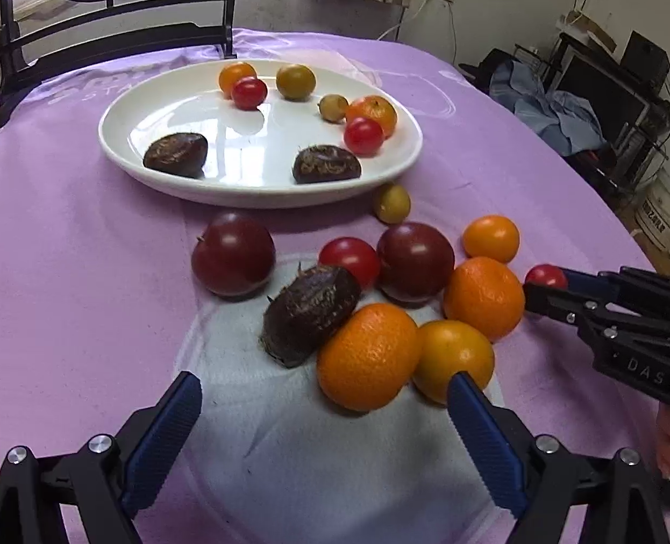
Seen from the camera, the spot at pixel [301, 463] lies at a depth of 11.3 centimeters.
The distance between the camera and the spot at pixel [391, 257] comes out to 15.5 centimeters.
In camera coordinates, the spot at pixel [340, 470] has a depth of 11.4 centimeters.
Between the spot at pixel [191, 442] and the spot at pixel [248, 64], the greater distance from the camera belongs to the spot at pixel [248, 64].
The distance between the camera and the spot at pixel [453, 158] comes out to 29.5 centimeters.
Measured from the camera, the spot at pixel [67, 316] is 12.5 centimeters away.
